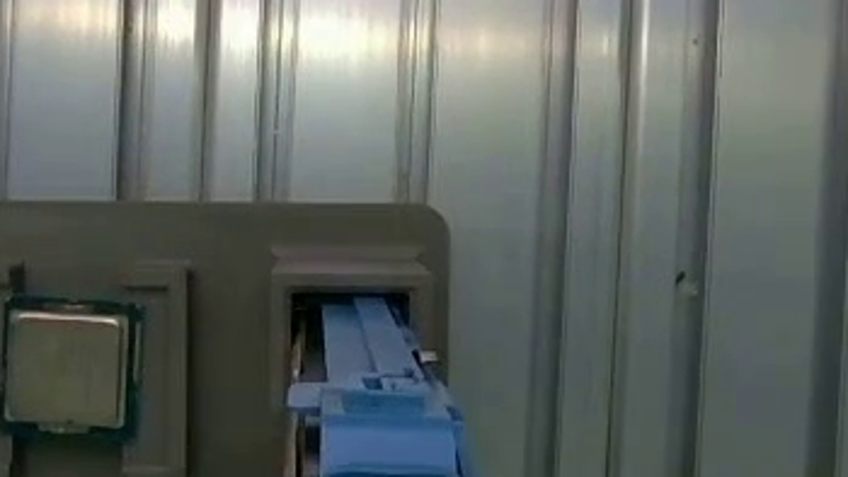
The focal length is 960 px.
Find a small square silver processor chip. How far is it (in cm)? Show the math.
Pixel: (64, 354)
Edges: (7, 366), (128, 372)
Span in pixels = sqrt((128 - 7)^2 + (372 - 366)^2) = 121 px
Actual span ≈ 3.2 cm
Distance = focal length * actual span / span in pixels = 960 * 3.2 / 121 = 25.4 cm
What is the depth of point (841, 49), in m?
0.270
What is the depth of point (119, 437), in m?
0.256
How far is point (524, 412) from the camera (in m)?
0.271
